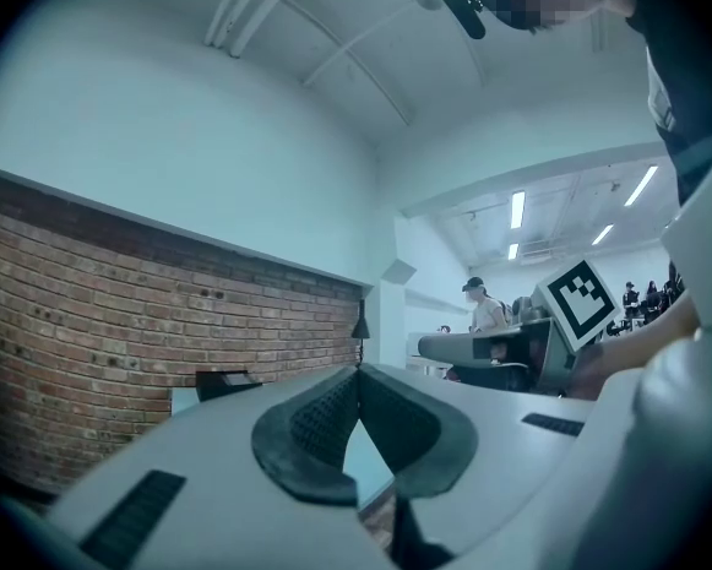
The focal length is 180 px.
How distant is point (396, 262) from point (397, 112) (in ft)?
5.147

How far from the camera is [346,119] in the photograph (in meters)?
1.520

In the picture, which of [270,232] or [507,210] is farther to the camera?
[507,210]

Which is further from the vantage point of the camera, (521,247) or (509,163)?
(521,247)

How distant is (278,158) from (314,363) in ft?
4.305

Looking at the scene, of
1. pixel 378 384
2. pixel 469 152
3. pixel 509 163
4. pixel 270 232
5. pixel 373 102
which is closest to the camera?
pixel 378 384

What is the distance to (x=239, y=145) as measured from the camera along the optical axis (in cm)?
74.4

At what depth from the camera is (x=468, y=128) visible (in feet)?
3.943

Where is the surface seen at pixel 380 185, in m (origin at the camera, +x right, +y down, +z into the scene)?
(0.255, -1.022, 1.750)

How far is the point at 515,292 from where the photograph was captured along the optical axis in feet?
14.267

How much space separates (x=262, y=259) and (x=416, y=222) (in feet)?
7.278

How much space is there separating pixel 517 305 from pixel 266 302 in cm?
104.8

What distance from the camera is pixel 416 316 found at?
2391 mm

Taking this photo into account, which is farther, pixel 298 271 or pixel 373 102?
pixel 373 102

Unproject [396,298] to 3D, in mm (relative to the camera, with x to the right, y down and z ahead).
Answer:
(366, 124, 1658)

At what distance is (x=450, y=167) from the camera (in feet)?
4.313

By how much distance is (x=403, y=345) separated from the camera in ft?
5.459

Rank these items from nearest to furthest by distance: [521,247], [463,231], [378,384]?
1. [378,384]
2. [463,231]
3. [521,247]

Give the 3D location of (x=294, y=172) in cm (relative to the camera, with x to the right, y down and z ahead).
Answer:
(-38.8, -71.2, 102.1)

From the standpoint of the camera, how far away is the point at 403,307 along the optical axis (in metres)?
1.742

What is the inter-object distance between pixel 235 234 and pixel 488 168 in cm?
177.1

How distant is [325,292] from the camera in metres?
1.301

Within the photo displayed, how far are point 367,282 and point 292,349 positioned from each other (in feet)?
2.427
